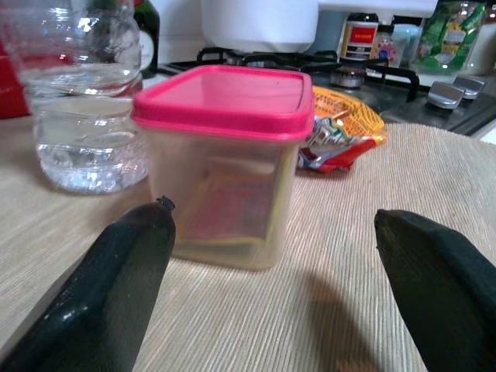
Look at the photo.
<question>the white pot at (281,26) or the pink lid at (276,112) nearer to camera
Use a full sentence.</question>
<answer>Of the white pot at (281,26) and the pink lid at (276,112), the camera is closer to the pink lid.</answer>
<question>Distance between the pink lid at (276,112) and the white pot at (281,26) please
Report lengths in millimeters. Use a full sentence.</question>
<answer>The straight-line distance between the pink lid at (276,112) and the white pot at (281,26) is 407 mm.</answer>
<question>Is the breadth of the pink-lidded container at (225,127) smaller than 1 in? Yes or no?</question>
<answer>no</answer>
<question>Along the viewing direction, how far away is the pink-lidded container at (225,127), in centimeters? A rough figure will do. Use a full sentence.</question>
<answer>The pink-lidded container at (225,127) has a depth from the camera of 10 cm.</answer>
